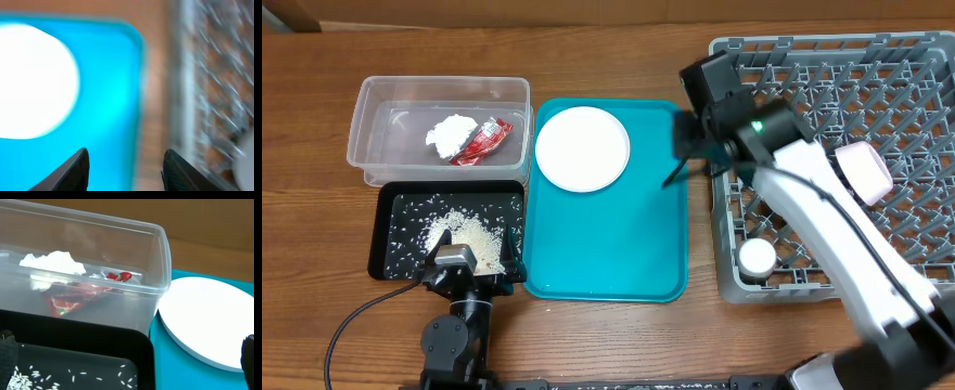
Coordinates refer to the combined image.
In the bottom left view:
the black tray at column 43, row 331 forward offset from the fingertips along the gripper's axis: 0.134 m
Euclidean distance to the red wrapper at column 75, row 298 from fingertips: 0.173 m
